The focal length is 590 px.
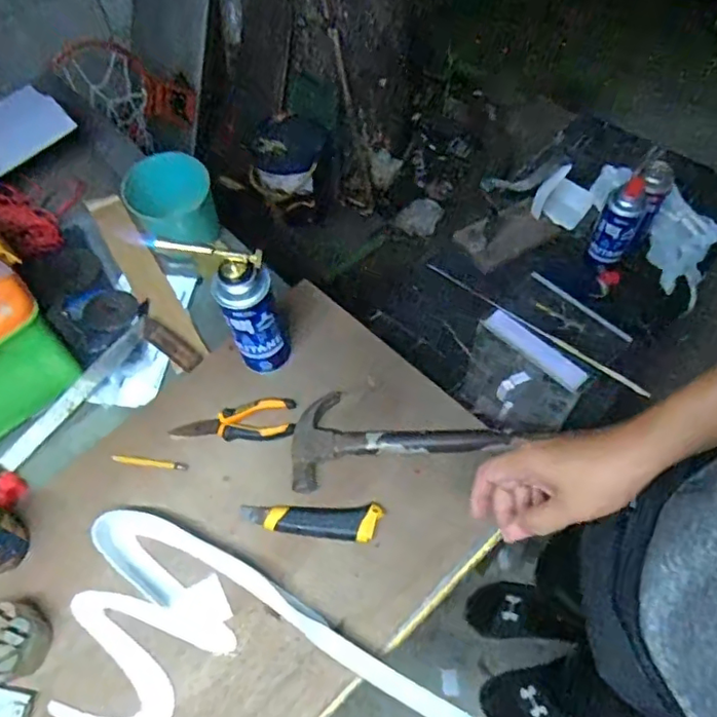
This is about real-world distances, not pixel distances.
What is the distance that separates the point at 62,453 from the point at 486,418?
0.610 meters

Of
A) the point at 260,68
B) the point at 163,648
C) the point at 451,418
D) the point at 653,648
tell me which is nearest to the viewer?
the point at 653,648

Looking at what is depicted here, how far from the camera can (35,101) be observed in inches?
41.98

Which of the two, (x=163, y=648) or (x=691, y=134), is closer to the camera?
(x=163, y=648)

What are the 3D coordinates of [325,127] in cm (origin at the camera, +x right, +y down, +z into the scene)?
(-9.4, -65.1, 166.0)

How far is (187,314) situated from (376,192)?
41.22 inches

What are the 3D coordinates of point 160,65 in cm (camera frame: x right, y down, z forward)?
(-55.7, -82.6, 165.6)

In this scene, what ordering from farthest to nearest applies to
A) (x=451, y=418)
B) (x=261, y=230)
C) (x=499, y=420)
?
(x=261, y=230) > (x=499, y=420) > (x=451, y=418)

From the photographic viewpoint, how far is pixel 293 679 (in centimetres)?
60.5

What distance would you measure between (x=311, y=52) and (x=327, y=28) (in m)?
0.076

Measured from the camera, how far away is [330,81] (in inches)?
61.78

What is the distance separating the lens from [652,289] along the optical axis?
1.051 metres

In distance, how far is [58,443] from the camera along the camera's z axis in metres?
0.779

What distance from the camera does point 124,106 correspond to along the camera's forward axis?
1.703 meters

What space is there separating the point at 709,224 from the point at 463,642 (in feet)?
3.197

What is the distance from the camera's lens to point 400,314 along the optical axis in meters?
1.043

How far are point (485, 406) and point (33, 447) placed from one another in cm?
63.9

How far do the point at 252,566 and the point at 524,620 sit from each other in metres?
0.852

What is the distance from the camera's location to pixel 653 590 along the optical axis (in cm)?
43.3

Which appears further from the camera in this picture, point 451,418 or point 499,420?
point 499,420

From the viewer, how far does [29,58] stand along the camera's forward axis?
1635 millimetres

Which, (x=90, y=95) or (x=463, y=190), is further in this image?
(x=463, y=190)

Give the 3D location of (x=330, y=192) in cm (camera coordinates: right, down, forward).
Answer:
(-8.4, -49.2, 174.4)
